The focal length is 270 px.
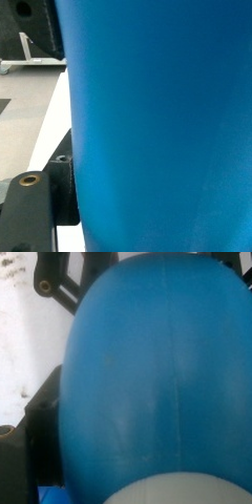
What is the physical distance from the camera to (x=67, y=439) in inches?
2.64

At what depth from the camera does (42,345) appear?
0.278 metres

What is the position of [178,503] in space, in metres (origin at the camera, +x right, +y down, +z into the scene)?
(0.010, 0.023, 0.050)

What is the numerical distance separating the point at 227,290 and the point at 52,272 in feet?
0.228

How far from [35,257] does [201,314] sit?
0.762ft

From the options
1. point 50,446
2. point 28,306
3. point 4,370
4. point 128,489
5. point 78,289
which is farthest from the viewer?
point 4,370

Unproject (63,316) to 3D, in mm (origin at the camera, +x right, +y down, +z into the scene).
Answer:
(-61, -60, 266)

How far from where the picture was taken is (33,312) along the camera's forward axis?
0.267 m

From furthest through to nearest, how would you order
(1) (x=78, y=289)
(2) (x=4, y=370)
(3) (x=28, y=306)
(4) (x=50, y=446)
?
(2) (x=4, y=370)
(3) (x=28, y=306)
(1) (x=78, y=289)
(4) (x=50, y=446)

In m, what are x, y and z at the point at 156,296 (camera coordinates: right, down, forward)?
(0.007, -0.020, 0.065)

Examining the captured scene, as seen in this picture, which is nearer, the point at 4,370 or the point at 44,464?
the point at 44,464

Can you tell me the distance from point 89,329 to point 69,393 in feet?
0.055

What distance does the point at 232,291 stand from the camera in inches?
2.63

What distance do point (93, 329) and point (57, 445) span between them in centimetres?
3.4

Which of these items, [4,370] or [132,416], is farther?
[4,370]

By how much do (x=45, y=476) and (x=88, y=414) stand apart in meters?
0.029

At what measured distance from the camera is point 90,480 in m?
0.062

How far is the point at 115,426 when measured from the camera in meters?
0.061

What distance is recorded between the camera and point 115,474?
60 millimetres

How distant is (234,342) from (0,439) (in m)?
0.061

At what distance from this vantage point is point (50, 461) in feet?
0.256

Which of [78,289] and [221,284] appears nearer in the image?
[221,284]

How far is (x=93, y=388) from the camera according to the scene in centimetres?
6.3
